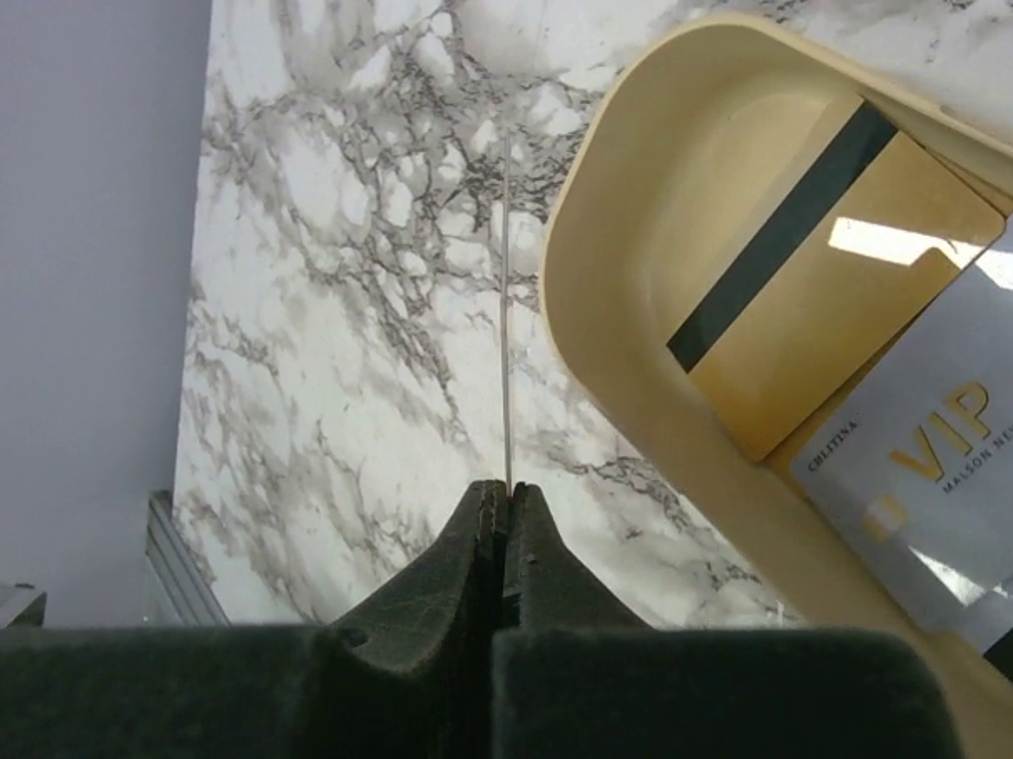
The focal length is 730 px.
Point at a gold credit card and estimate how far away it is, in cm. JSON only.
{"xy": [826, 283], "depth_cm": 18.6}
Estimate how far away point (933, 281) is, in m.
0.167
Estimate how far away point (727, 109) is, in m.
0.203
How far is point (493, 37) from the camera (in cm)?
29.2
